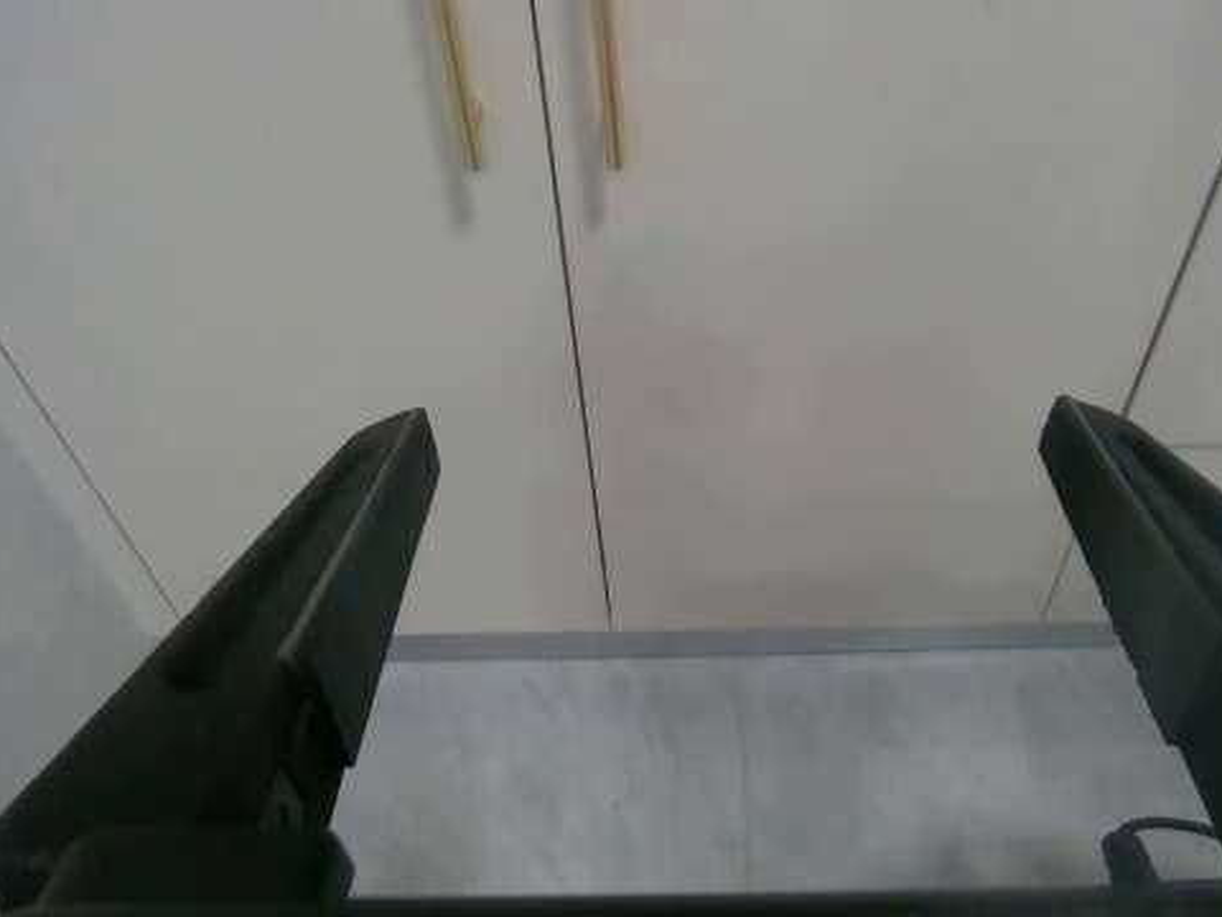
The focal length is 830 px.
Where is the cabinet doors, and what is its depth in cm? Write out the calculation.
Position in the image: (762, 306)
Edges: (581, 314), (1154, 314)
Span in pixels = 1154 - 581 = 573 px
Physical span ≈ 38.7 cm
Distance = focal length · physical span / span in pixels = 830 · 38.7 / 573 = 56.1 cm
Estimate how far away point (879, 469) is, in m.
0.643
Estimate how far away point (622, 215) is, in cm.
50.3
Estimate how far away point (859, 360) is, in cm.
57.7
